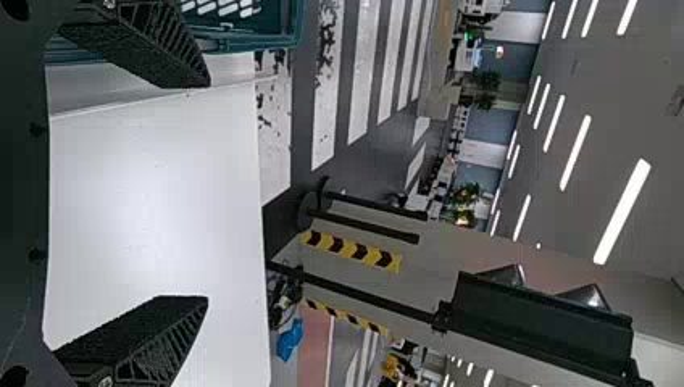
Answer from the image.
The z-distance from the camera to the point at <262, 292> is 72.3cm.
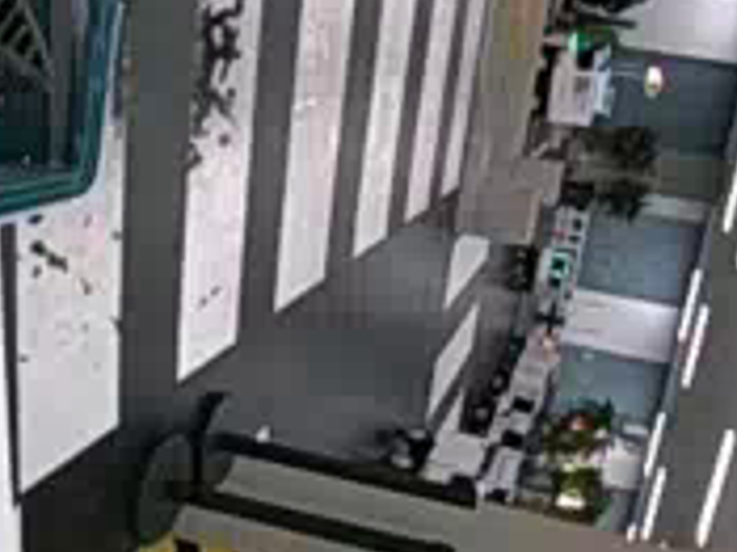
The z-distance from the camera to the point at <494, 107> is 679.3cm.
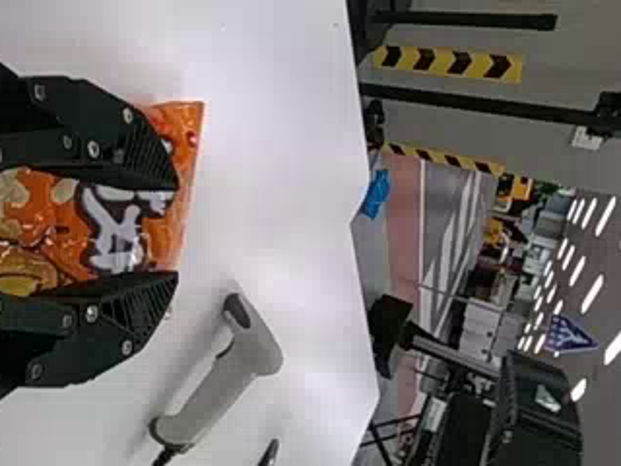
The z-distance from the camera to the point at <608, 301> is 781.7cm.
